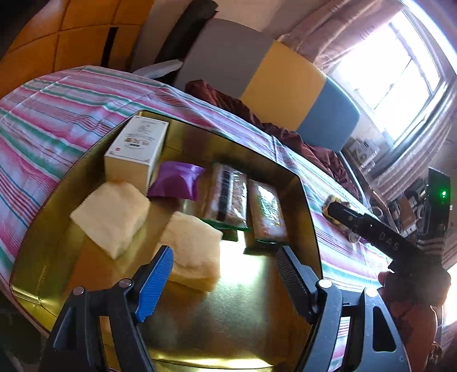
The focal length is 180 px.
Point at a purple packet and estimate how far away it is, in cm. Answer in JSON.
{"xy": [175, 184], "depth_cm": 19.0}
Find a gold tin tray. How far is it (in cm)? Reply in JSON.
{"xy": [307, 217], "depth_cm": 21.9}
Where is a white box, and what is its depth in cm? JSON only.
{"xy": [137, 146], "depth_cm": 16.3}
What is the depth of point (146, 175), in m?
0.163
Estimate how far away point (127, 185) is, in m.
0.148
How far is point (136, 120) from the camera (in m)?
0.189
